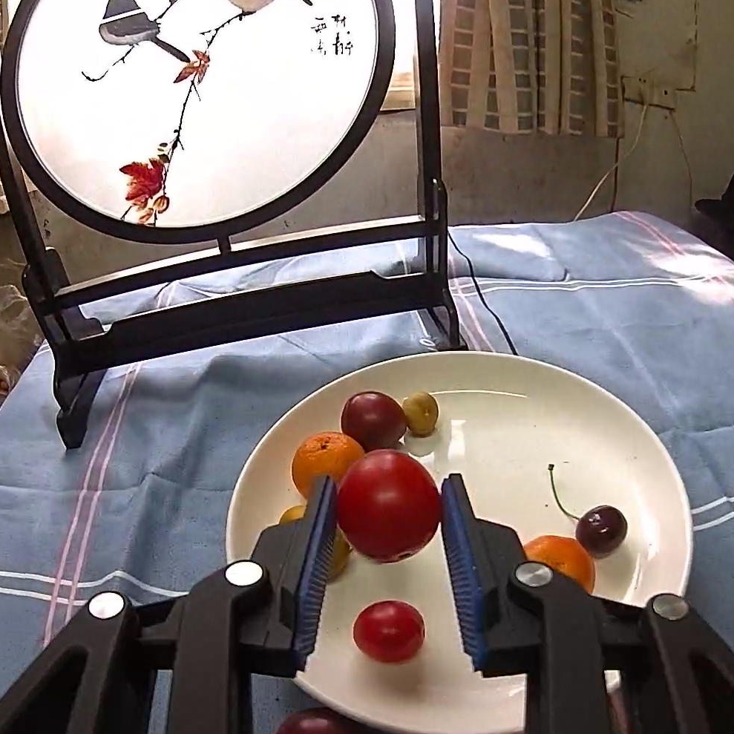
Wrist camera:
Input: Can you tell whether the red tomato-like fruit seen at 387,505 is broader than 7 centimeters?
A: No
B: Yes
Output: A
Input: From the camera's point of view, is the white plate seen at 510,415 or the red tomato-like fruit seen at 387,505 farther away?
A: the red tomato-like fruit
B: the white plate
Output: B
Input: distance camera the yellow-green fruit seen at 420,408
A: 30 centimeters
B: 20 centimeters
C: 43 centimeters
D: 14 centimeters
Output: A
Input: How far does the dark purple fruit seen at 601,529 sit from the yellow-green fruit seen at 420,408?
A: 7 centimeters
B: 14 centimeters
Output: B
